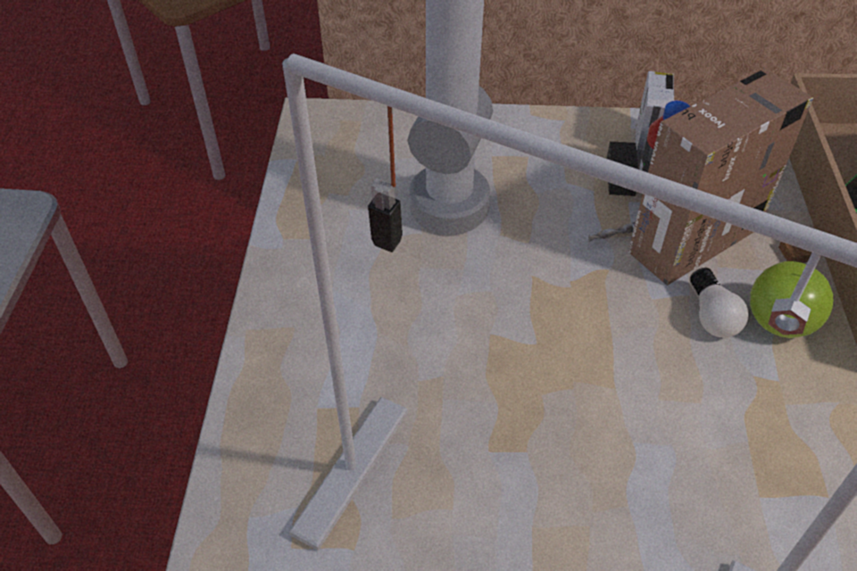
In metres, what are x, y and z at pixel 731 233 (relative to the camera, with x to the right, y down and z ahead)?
(0.337, -0.058, 0.981)

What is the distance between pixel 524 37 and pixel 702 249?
67.1 cm

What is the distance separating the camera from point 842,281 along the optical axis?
3.119 ft

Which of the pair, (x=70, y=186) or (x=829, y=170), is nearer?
(x=829, y=170)

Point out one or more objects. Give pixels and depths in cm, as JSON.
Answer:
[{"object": "bulb", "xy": [718, 305], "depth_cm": 89.4}, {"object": "plug", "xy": [385, 216], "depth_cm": 51.3}]

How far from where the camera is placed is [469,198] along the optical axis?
1009 mm

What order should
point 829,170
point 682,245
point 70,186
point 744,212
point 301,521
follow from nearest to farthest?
1. point 744,212
2. point 301,521
3. point 682,245
4. point 829,170
5. point 70,186

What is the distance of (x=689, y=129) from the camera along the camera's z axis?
84.8 centimetres

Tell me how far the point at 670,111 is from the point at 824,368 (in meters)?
0.322

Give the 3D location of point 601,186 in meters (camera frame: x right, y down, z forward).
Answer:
(0.210, -0.121, 1.072)

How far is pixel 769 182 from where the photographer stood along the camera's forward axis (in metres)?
0.952

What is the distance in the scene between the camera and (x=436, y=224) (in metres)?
1.005

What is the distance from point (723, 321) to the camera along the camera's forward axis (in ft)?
2.922

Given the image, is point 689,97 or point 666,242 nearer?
point 666,242

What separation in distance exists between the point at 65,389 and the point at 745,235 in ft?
4.450

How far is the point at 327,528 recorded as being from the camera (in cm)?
77.6

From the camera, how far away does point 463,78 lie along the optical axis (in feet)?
2.865

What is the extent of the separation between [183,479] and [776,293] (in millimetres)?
1160
